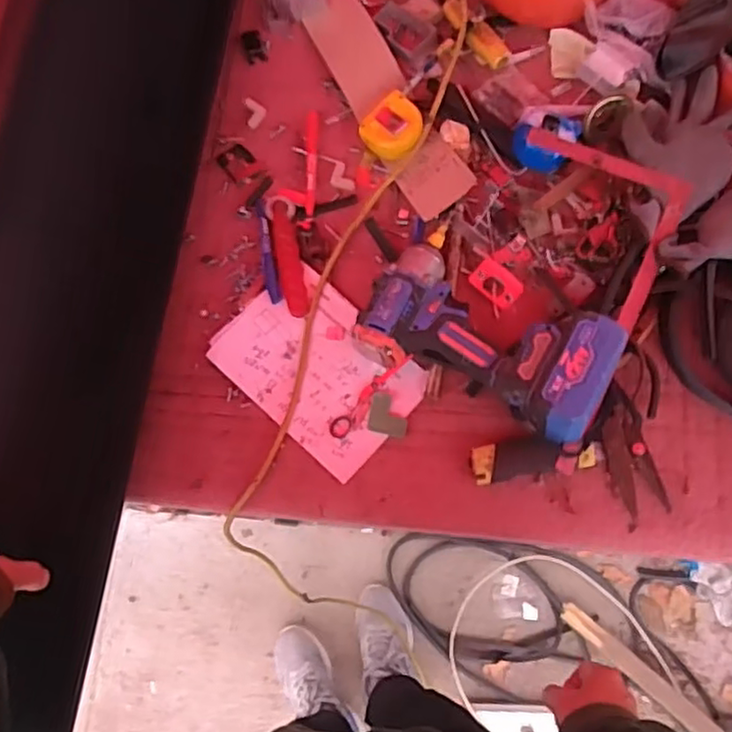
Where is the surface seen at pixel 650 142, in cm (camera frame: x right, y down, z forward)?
(30.0, -23.6, 71.1)

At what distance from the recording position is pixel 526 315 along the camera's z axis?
2.382ft

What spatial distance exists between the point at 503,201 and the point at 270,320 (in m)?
0.295

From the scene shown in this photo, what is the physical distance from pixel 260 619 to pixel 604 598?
69.4 centimetres

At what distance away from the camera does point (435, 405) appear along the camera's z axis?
0.717 meters

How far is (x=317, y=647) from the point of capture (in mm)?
1300

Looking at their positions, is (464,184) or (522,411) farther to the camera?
(464,184)

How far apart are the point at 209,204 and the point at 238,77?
0.174 meters

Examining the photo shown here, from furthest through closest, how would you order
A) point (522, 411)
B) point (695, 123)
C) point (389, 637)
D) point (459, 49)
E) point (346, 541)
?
1. point (346, 541)
2. point (389, 637)
3. point (459, 49)
4. point (695, 123)
5. point (522, 411)

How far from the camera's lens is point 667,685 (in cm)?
124.8

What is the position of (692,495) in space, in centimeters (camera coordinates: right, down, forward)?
(32.8, 13.1, 67.2)

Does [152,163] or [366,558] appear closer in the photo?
[152,163]

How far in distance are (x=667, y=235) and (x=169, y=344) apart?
1.778ft

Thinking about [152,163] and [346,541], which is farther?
[346,541]

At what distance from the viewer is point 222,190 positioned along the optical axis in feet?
2.578

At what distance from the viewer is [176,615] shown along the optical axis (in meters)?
1.359

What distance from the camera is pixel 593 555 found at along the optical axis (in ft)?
4.368

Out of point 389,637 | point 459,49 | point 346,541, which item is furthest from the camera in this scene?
point 346,541

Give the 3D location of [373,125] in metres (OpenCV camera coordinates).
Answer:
(0.008, -0.271, 0.762)

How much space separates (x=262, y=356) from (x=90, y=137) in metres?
0.272

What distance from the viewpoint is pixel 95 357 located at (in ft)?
2.102

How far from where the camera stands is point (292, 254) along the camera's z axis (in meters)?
0.746

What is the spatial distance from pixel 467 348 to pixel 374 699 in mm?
756
